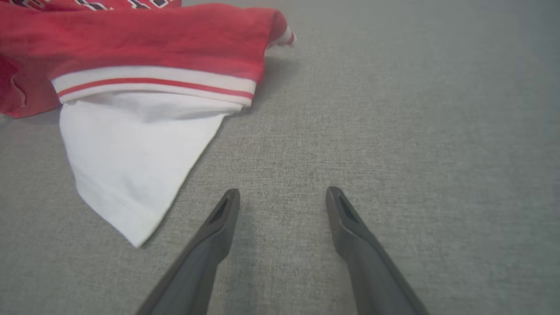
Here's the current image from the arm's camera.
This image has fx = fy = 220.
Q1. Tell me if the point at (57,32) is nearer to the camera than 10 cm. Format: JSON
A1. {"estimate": false}

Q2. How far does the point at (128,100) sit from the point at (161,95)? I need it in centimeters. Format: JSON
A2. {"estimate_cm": 2.5}

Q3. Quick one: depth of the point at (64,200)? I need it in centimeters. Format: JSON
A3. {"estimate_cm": 13.8}

